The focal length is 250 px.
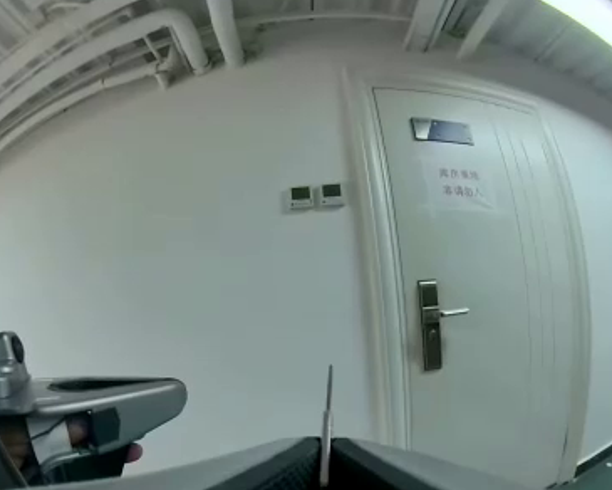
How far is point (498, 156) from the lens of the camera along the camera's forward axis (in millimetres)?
941

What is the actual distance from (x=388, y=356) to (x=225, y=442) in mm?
667

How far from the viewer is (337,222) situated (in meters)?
0.885

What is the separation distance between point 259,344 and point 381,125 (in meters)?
0.952

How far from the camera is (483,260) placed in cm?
83.7

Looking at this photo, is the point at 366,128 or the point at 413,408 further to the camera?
the point at 366,128

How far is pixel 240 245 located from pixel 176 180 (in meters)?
0.379

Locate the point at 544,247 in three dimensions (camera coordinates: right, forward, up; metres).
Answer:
(1.005, 0.835, 0.049)

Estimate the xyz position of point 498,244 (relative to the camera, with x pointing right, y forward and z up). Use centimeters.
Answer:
(75.0, 84.9, 3.9)

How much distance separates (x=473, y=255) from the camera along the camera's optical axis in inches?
33.21

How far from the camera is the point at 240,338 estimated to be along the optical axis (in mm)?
800

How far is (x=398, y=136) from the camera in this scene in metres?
0.971

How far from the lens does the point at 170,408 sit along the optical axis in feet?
0.472

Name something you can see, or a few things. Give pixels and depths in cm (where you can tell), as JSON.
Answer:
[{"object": "lock plate", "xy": [428, 326], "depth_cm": 78.6}, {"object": "door", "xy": [497, 250], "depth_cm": 84.3}, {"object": "key", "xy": [327, 415]}]

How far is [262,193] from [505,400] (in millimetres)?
1234

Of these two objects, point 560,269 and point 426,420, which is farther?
point 560,269

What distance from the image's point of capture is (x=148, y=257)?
88.0 cm

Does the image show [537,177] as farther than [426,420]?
Yes
